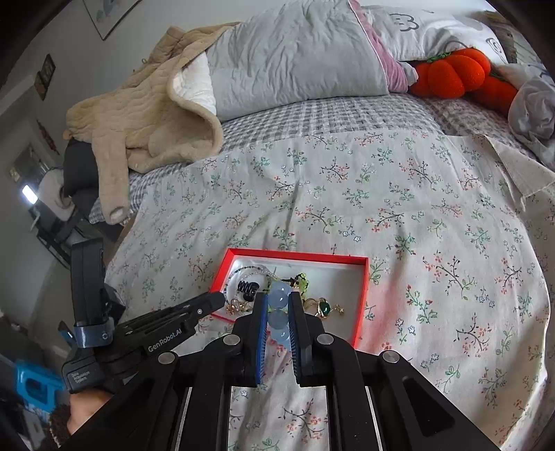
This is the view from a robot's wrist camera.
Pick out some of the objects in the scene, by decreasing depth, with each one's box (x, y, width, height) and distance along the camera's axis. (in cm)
- beige fleece jacket: [66, 24, 170, 200], 71.5 cm
- silver bracelet: [222, 265, 54, 39], 26.8 cm
- black spiral hair tie: [237, 281, 22, 21], 24.8 cm
- red and white box: [210, 248, 159, 98], 21.6 cm
- gold green gem jewelry: [303, 297, 41, 23], 19.7 cm

